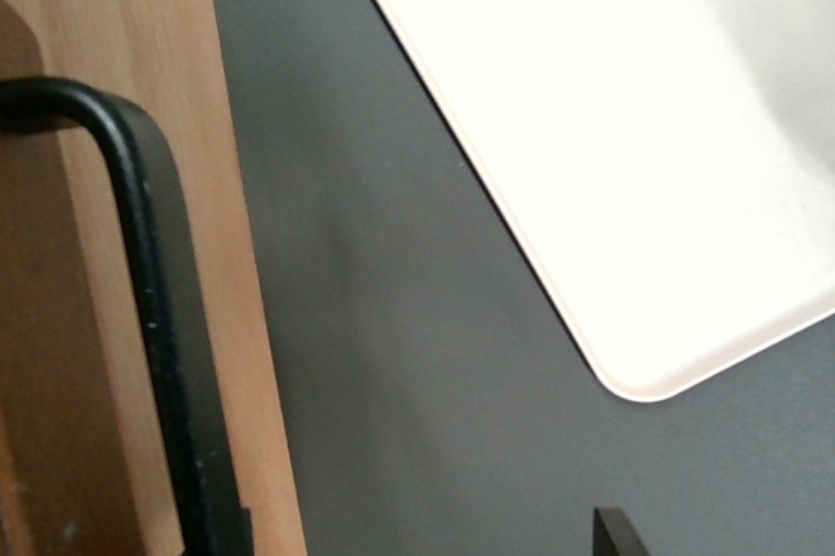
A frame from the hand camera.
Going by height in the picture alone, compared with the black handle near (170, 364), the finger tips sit lower.
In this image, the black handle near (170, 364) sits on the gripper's left.
